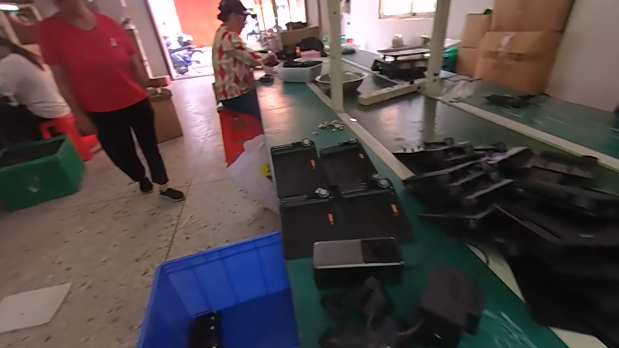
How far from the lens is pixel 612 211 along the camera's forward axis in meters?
0.404

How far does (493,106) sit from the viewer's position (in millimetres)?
1076

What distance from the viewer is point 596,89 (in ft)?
6.243

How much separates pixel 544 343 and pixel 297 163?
1.666ft

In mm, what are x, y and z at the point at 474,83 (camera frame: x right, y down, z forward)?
(827, -452, 1355)

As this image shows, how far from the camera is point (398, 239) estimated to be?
47.4 centimetres

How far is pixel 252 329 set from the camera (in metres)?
1.114

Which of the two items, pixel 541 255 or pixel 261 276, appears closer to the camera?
pixel 541 255

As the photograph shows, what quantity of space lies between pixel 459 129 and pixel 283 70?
4.070 feet

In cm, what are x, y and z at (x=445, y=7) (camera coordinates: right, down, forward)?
(55.1, -67.6, 109.5)

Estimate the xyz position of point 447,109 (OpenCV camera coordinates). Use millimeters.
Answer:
(604, -282, 1188)

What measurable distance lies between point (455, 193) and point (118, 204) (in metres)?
2.644

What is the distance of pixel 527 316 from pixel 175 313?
3.872 ft

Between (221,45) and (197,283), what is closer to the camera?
(197,283)

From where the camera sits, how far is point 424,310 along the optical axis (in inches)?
11.61

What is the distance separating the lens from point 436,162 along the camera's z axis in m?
0.634

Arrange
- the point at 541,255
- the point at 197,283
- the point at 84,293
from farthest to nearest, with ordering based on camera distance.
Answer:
the point at 84,293 → the point at 197,283 → the point at 541,255

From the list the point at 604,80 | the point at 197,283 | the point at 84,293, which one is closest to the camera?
the point at 197,283

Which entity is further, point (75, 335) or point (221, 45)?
point (221, 45)

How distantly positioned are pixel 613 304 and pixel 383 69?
1.541 metres

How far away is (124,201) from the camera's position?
2331 millimetres

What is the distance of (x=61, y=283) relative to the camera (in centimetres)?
156.0

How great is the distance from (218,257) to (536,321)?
1.012 m
